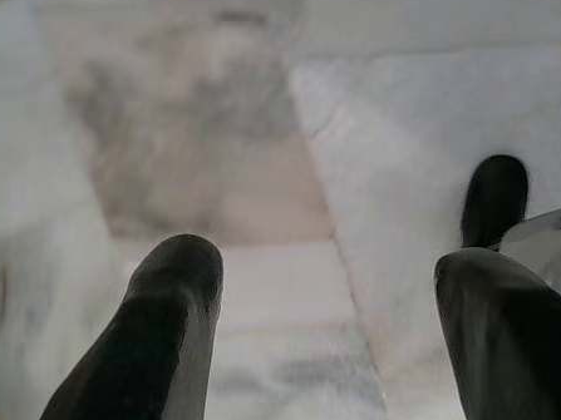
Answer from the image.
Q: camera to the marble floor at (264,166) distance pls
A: 661 millimeters
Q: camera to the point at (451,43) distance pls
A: 604 millimeters
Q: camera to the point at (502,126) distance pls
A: 599 millimeters
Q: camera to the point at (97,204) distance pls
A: 728 millimeters
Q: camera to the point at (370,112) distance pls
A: 627 millimeters
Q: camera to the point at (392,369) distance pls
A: 644 millimeters
